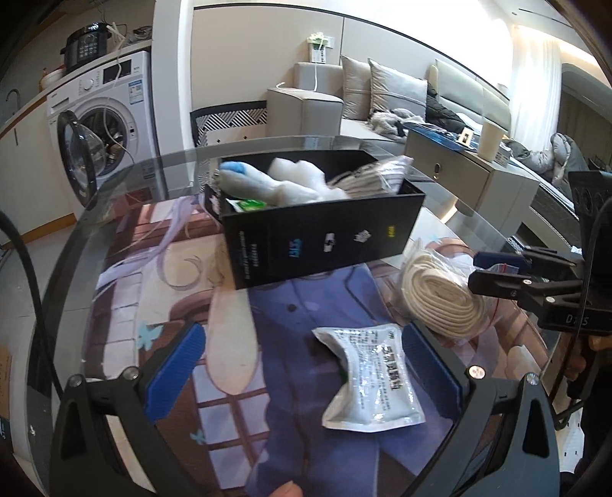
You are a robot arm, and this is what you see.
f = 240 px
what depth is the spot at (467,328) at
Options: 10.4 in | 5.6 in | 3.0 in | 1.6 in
5.6 in

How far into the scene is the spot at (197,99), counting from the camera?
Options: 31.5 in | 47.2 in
47.2 in

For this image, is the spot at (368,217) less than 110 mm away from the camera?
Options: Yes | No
No

